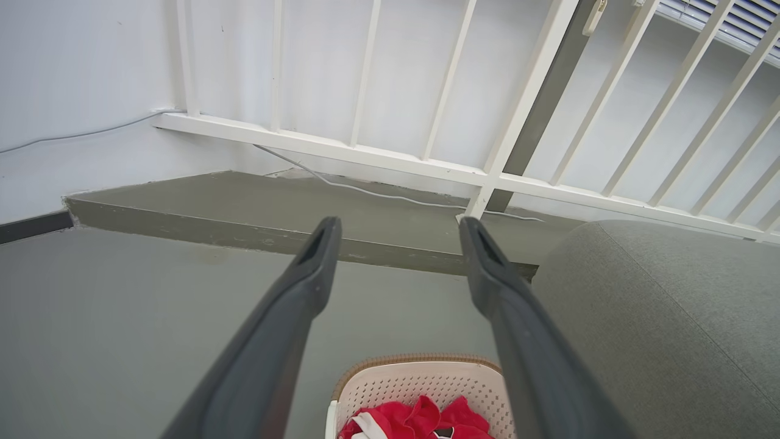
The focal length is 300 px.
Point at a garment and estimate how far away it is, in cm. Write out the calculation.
Location: (391, 421)
Edges: (352, 417), (481, 417)
Apparent size = 481 − 352 = 129 px
Physical size ≈ 20.8 cm
Distance = focal length × physical size ÷ apparent size = 300 × 20.8 ÷ 129 = 48.4 cm
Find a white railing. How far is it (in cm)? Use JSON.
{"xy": [489, 177], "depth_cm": 81.8}
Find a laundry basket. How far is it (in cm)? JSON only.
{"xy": [382, 380], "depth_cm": 45.0}
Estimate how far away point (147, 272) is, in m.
0.615
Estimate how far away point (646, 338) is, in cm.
41.5
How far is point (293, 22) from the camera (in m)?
0.797
